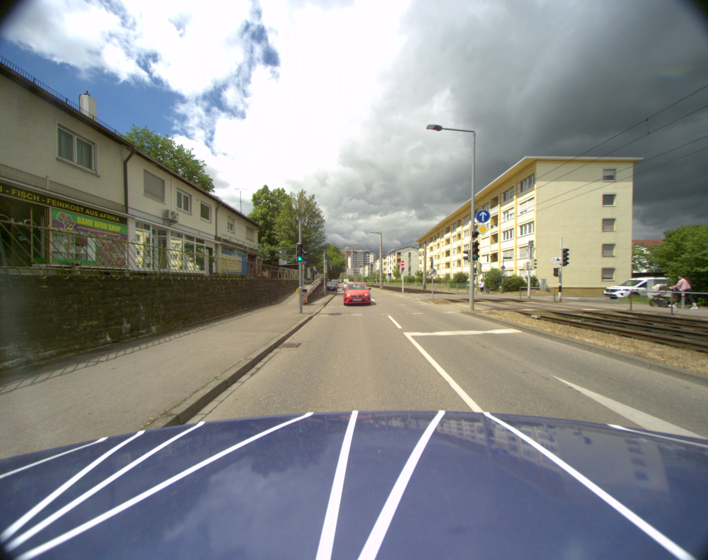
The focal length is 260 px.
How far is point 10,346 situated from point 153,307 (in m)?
2.95

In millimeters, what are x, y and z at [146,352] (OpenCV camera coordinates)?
(-4510, 1580, 5565)

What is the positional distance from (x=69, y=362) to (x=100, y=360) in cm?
41

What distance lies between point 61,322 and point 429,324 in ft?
31.2

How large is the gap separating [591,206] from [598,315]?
76.2ft

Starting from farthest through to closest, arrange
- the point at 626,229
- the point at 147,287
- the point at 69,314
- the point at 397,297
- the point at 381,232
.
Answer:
the point at 381,232 > the point at 626,229 > the point at 397,297 > the point at 147,287 > the point at 69,314

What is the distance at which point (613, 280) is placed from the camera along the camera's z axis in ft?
88.8

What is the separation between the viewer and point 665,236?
2299 inches

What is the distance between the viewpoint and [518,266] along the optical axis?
31012 mm

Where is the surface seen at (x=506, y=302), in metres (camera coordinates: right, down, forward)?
(11.34, 1.65, 18.93)

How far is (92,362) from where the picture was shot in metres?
4.80

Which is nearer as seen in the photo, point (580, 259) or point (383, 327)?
point (383, 327)

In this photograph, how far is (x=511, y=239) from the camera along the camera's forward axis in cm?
3299

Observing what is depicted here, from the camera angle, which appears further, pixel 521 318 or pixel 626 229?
pixel 626 229

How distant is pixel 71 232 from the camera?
9.75m

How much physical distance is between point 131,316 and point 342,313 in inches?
337

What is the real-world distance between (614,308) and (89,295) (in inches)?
819

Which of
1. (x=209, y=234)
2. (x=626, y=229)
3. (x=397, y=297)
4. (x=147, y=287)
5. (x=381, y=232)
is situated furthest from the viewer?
(x=381, y=232)

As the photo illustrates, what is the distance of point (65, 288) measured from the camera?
488cm

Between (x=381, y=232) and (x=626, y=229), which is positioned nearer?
(x=626, y=229)

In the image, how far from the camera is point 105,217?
11.1 m

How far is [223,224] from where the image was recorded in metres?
22.1

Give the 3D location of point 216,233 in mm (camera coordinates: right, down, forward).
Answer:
(-11115, -3765, 20830)
